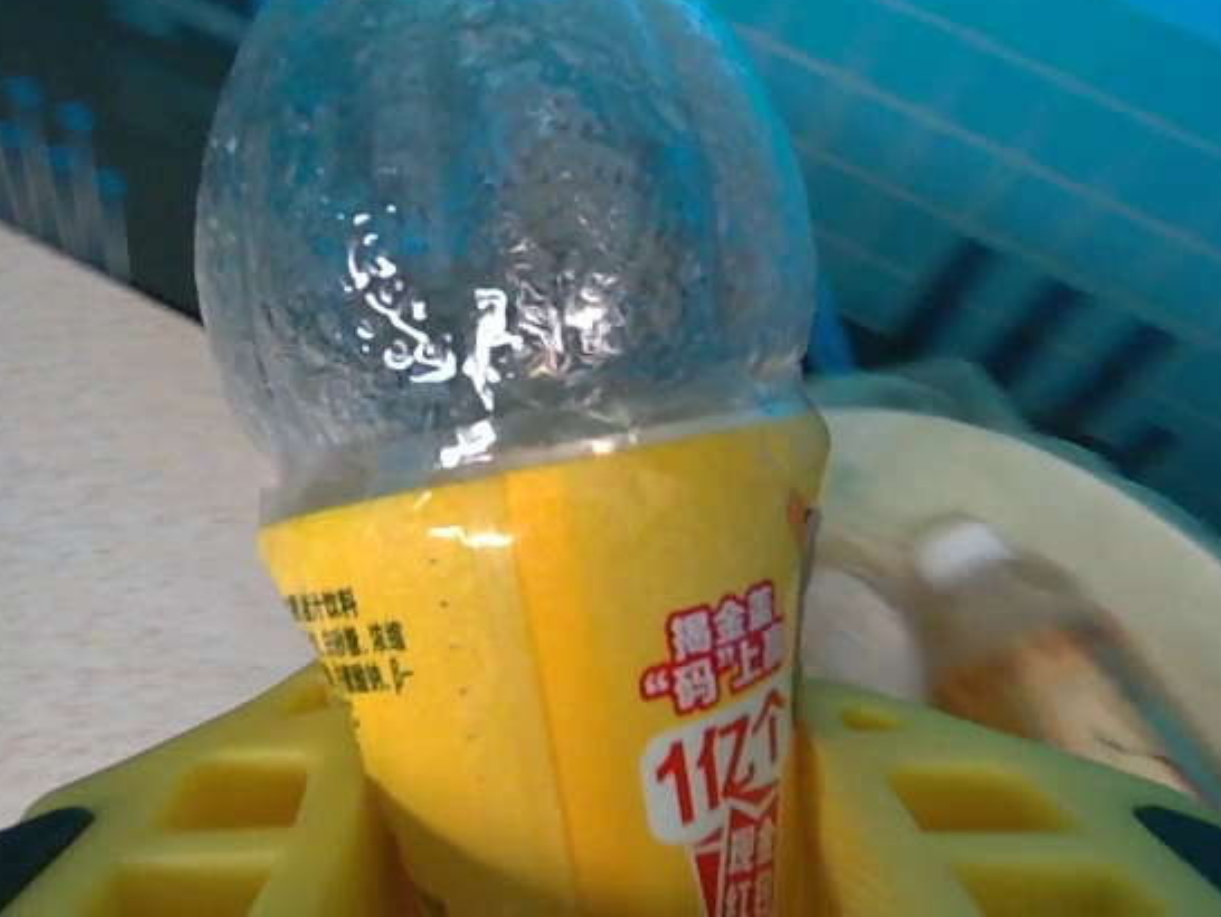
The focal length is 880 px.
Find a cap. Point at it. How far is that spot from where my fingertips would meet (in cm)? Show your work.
Where the fingertips would meet: pixel (608, 714), depth ≈ 9.3 cm
Cap: pixel (953, 549), depth ≈ 30.9 cm
Ahead = object depth − fingertip depth = 30.9 − 9.3 = 21.6 cm
Right of the fingertips ≈ 12.5 cm
Down from the fingertips ≈ 2.2 cm
Total distance = √(ahead² + right² + down²) = √(21.6² + 12.5² + 2.2²) = 25.1 cm
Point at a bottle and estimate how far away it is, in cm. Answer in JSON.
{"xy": [506, 262], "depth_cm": 6.3}
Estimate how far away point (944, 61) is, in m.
0.34
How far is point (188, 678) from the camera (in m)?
0.46
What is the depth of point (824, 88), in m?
0.36
